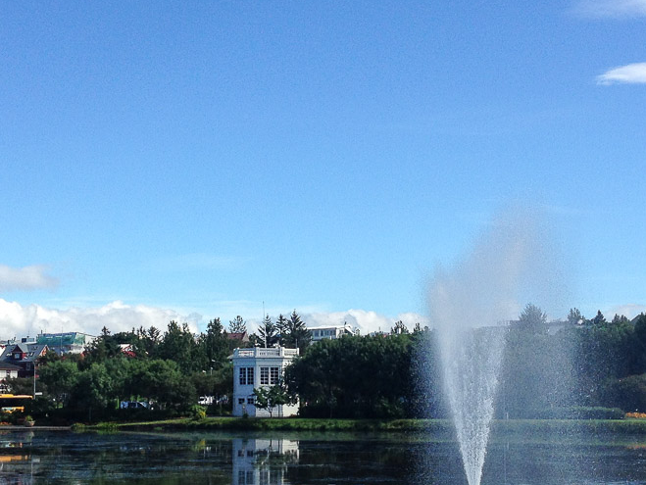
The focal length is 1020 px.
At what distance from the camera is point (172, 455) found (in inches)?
2614

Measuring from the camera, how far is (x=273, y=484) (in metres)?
44.2

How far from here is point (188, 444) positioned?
79458 mm

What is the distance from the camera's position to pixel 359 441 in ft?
259

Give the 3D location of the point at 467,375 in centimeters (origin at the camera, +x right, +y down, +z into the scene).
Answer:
(538, 501, 3789)

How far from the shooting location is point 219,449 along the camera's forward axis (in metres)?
72.6

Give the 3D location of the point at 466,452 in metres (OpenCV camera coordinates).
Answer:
(5.43, 7.98, 38.41)

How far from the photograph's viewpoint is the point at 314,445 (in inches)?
2936

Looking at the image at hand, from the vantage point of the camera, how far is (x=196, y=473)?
50.6 m

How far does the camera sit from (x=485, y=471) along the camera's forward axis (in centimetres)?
5107

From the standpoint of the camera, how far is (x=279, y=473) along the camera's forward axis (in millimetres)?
49751
